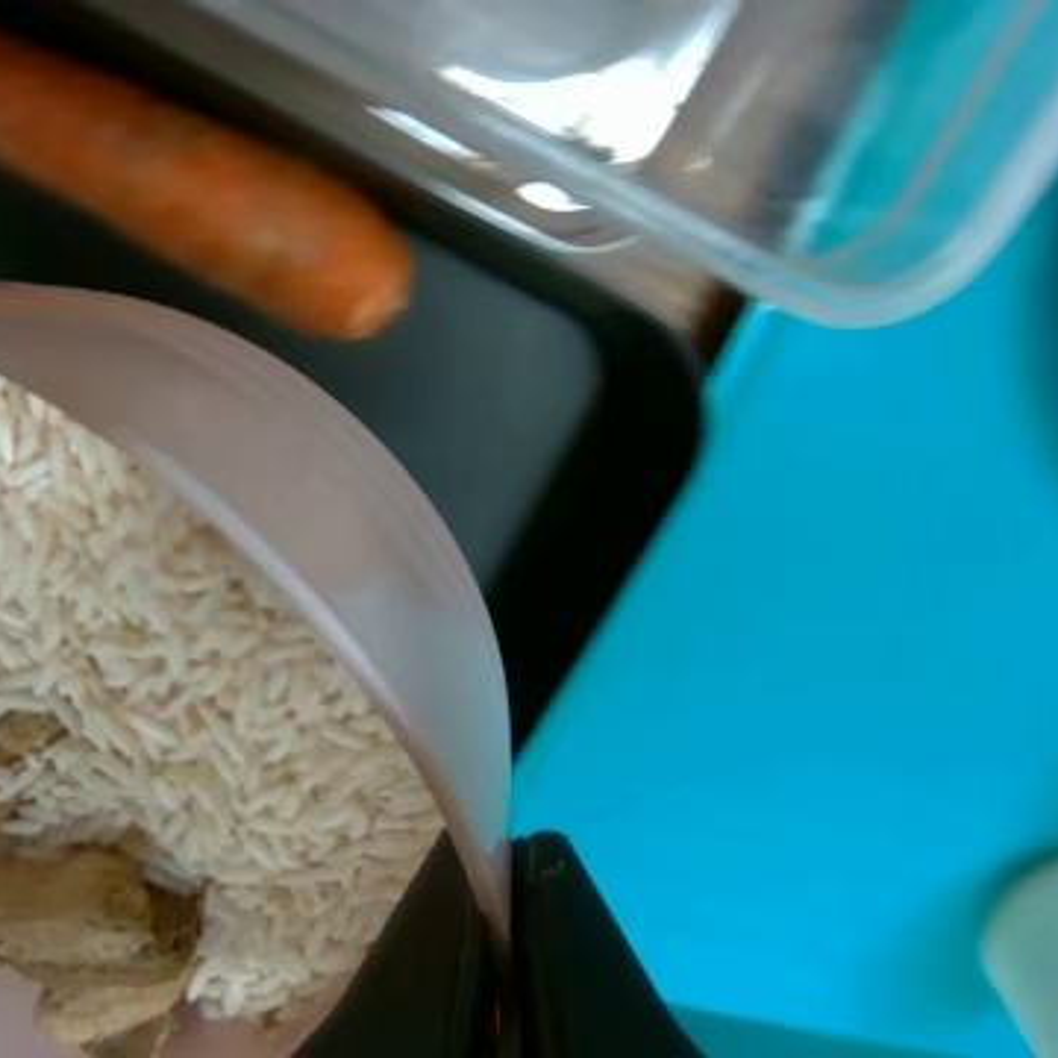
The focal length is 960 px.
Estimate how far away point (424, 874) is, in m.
0.08
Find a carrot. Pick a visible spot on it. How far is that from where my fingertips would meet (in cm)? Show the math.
Where the fingertips would meet: pixel (495, 869), depth ≈ 9.5 cm
Carrot: pixel (204, 195), depth ≈ 16.2 cm
Forward = object depth − fingertip depth = 16.2 − 9.5 = 6.7 cm
Right of the fingertips ≈ -5.0 cm
Down from the fingertips ≈ -9.1 cm
Distance = √(forward² + right² + down²) = √(6.7² + (-5.0)² + (-9.1)²) = 12.4 cm
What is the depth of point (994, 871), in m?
0.31
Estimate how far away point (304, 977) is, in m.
0.13
